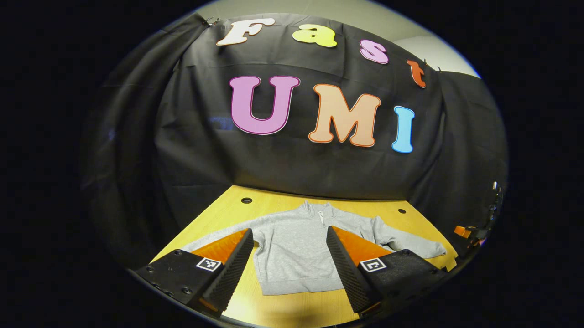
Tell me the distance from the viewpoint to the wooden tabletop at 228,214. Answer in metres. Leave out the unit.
0.507

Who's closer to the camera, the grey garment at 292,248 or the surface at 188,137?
grey garment at 292,248

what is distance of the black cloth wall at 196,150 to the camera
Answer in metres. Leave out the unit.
0.622

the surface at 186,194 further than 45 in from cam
No.

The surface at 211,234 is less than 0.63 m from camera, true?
Yes.

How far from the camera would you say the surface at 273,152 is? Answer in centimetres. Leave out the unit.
65.9

